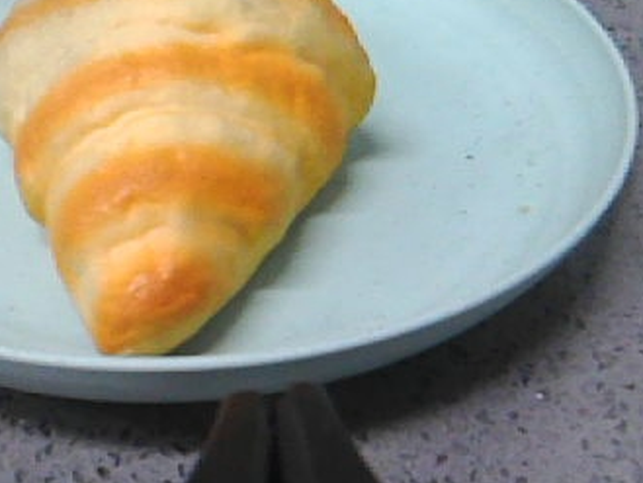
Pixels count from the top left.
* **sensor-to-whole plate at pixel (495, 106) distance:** 24.4 cm
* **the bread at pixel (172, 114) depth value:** 17.5 cm
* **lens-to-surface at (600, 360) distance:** 18.5 cm
